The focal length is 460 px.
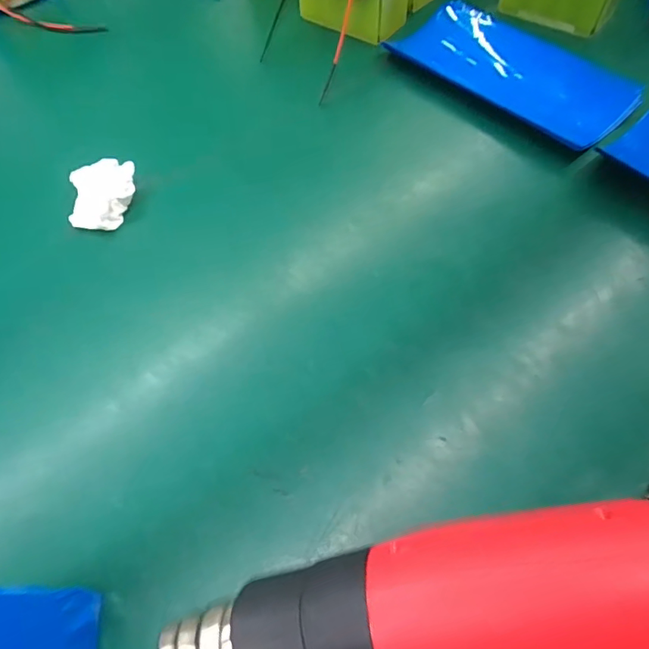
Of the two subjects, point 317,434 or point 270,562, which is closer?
point 270,562

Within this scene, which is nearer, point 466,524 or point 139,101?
point 466,524

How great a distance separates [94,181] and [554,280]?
475 millimetres

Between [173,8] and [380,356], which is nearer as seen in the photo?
[380,356]

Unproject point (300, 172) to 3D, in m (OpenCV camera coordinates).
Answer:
(-0.037, -0.238, 0.716)

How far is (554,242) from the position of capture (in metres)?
0.456

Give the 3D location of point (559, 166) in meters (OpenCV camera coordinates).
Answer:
(0.242, -0.163, 0.471)

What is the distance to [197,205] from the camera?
750 millimetres

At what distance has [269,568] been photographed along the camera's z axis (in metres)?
0.323

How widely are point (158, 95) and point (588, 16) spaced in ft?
2.083

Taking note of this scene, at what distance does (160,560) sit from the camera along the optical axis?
32.7 cm

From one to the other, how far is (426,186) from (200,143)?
0.384 metres

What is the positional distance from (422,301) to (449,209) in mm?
206

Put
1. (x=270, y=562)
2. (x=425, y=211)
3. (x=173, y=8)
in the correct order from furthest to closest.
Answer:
1. (x=173, y=8)
2. (x=425, y=211)
3. (x=270, y=562)

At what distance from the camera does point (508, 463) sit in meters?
0.351

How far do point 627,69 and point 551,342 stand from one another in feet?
1.644

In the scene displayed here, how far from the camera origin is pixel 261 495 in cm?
34.7

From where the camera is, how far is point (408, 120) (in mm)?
619

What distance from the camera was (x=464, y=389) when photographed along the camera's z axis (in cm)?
37.8

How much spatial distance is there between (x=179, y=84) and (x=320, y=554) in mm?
720

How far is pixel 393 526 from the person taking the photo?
0.330 meters

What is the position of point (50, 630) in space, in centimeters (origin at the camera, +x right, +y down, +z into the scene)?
(-15.6, 17.5, 26.1)

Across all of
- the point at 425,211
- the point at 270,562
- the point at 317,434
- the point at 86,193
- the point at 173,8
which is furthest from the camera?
the point at 173,8
